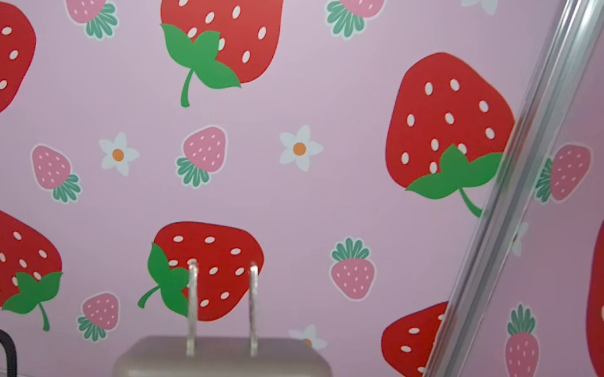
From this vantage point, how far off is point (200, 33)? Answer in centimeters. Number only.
57.4

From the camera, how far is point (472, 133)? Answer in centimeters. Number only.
63.8

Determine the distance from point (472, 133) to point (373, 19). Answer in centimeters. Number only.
20.1

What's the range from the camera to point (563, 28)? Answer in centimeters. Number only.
58.8

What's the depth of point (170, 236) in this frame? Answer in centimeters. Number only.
65.7

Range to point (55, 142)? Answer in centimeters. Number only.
60.3

